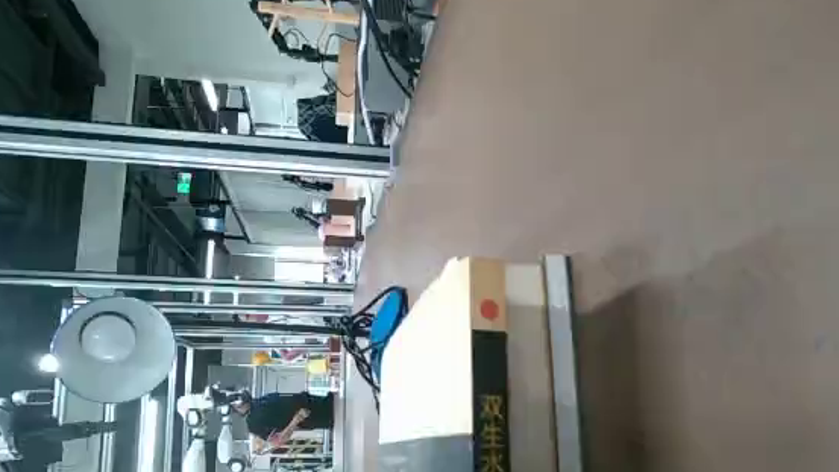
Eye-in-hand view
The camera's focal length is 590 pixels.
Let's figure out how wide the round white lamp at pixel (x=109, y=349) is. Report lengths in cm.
11.3 centimeters
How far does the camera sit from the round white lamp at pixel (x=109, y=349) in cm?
60.8 centimeters
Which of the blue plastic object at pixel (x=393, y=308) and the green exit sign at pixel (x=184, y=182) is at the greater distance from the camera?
the green exit sign
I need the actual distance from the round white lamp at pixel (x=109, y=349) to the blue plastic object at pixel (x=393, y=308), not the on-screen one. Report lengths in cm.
30.4 centimeters
